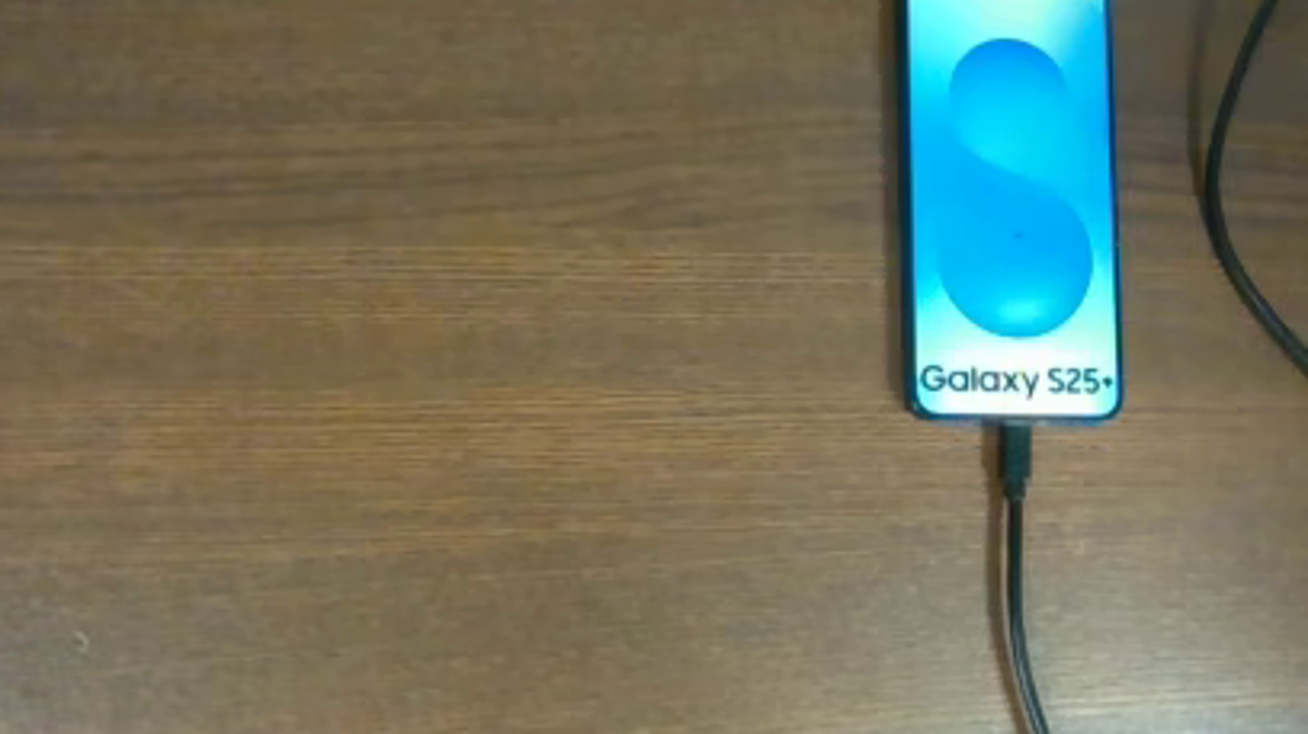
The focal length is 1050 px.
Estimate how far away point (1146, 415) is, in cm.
36.0
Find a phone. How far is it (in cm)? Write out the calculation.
Pixel: (1011, 296)
Opposite edges: (902, 191), (1113, 186)
Span in pixels = √((1113 − 902)² + (191 − 186)²) = 211 px
True span ≈ 7.4 cm
Distance = focal length × true span / span in pixels = 1050 × 7.4 / 211 = 36.8 cm
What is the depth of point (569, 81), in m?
0.333
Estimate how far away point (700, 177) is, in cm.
33.8
